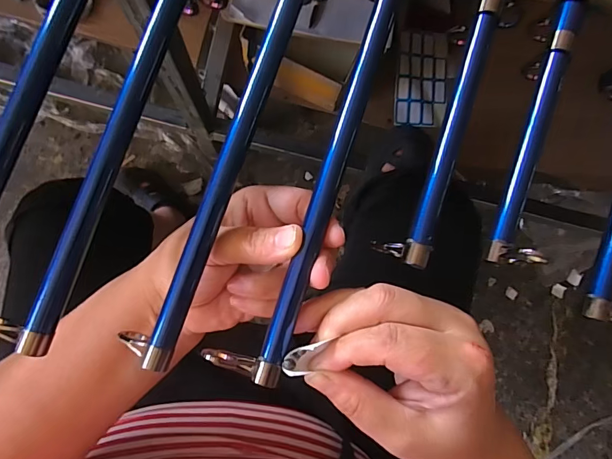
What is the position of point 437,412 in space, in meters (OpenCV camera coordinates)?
(0.060, 0.084, 0.188)

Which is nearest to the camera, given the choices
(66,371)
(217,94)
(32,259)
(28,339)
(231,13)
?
(28,339)

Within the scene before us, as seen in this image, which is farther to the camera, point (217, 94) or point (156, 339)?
point (217, 94)

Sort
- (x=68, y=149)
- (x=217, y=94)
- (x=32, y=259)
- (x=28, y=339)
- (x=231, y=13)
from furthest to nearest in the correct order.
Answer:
(x=68, y=149) > (x=217, y=94) > (x=231, y=13) > (x=32, y=259) > (x=28, y=339)

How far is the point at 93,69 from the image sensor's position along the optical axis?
98.6 centimetres

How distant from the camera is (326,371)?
0.619 feet

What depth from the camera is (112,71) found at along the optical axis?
1.00 m

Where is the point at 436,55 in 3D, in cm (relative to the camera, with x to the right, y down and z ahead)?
(28.8, -38.6, 91.2)

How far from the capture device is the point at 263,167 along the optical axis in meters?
1.02

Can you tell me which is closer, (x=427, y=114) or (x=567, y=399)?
(x=427, y=114)

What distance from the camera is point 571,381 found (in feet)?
3.47

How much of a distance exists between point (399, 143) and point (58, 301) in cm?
65.6

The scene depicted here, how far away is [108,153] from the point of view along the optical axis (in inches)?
7.61

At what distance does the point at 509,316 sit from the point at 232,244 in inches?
40.35

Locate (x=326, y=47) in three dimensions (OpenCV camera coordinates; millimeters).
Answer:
(37, -335, 760)

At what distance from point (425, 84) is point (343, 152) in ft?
2.64

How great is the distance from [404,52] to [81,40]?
74.5cm

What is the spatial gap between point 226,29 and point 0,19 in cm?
56.5

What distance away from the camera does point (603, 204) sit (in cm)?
99.9

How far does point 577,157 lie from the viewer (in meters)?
1.06

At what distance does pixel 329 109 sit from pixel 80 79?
24.20 inches

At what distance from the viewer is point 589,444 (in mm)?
1044

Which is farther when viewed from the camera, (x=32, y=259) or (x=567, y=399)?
(x=567, y=399)
